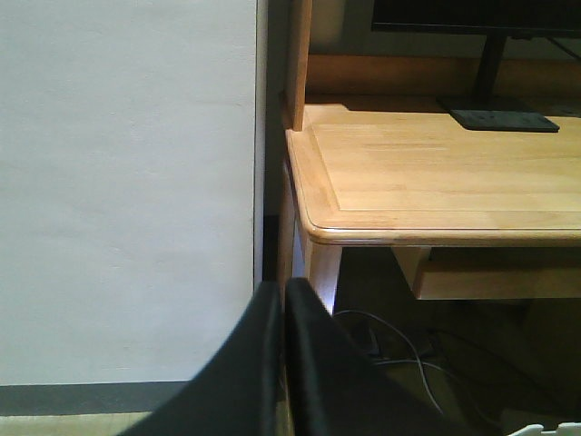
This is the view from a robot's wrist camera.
camera range gap the surface at [510, 55] over the surface at [149, 254] - 131 mm
larger camera distance the surface at [540, 242] or the surface at [31, 391] - the surface at [31, 391]
the surface at [310, 353] depth - 82 mm
